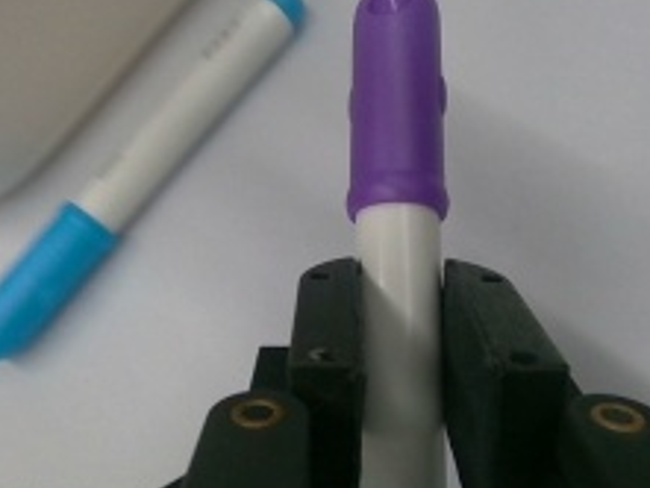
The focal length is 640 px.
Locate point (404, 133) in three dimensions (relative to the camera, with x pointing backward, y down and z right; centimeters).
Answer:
(-10.0, -1.7, 1.2)

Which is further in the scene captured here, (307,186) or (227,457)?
(307,186)

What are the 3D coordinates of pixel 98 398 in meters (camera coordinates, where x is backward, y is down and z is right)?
(-0.169, 0.041, -0.060)

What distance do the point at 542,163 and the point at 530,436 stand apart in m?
0.11

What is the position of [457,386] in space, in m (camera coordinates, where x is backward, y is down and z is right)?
(-0.085, 0.019, 0.018)

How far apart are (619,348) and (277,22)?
12.8 centimetres

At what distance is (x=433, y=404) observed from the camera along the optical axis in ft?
0.29

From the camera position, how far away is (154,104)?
0.20 m

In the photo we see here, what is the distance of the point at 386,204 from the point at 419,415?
32mm

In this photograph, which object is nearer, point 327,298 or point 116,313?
point 327,298

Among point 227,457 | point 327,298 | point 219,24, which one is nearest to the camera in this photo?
point 227,457

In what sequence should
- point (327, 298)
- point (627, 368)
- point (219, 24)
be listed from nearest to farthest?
point (327, 298)
point (627, 368)
point (219, 24)

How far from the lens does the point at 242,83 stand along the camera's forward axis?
18.8cm

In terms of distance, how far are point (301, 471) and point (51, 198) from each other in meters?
0.16

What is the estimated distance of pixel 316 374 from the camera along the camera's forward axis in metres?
0.07

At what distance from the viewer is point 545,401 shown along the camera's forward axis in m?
0.07

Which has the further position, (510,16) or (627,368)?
(510,16)

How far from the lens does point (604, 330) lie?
0.15m

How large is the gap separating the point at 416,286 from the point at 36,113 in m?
0.13

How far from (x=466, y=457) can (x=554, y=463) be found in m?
0.01

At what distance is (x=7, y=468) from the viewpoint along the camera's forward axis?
167 millimetres

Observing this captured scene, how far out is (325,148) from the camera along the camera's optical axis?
183 millimetres

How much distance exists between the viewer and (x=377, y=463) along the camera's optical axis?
0.09 metres
